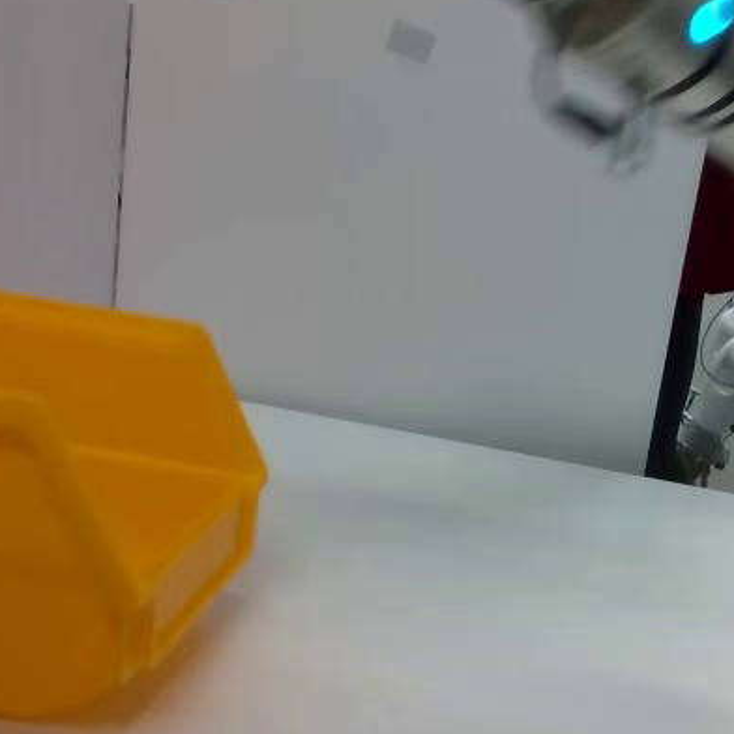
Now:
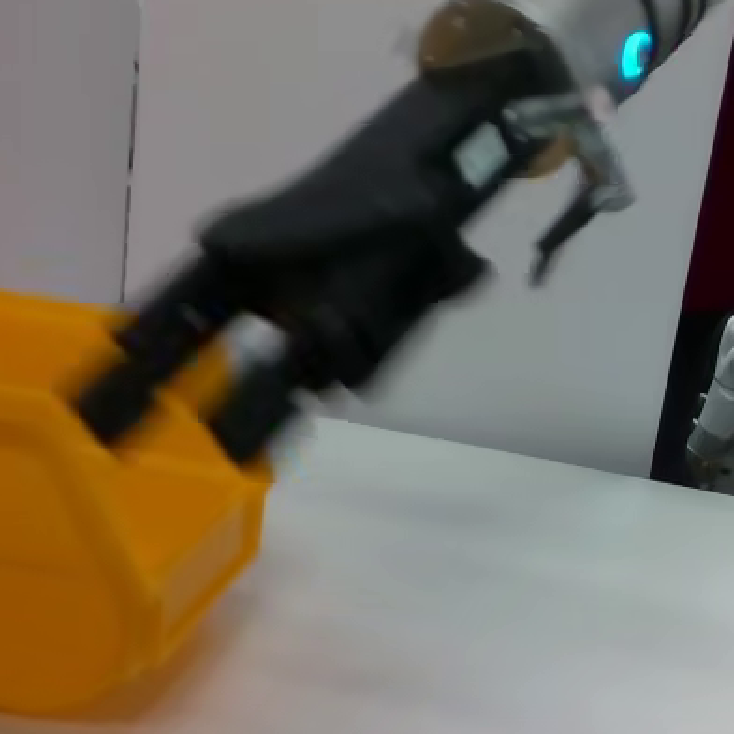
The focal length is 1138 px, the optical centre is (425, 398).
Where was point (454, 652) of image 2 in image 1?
[450, 652]
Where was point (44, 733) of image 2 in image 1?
out of view
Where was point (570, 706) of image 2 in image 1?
[567, 706]
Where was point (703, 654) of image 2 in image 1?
[700, 652]
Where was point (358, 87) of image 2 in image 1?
[350, 82]
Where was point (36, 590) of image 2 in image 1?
[27, 593]
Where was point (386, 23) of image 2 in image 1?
[378, 18]
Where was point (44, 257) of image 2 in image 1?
[34, 255]
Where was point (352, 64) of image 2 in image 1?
[345, 60]
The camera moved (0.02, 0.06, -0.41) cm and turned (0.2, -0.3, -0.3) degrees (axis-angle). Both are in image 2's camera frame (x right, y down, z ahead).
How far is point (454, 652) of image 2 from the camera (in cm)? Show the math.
In image 1: (450, 652)
Lens distortion: small
Without the rotation = (450, 652) rotated by (-0.2, 0.3, 0.3) degrees = (455, 656)
Parallax in y = 656 - 652 = 4 px, too small to triangulate
Depth ~ 49.0 cm
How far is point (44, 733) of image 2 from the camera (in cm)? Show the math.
In image 1: out of view, so can't triangulate
Depth ~ 39.4 cm
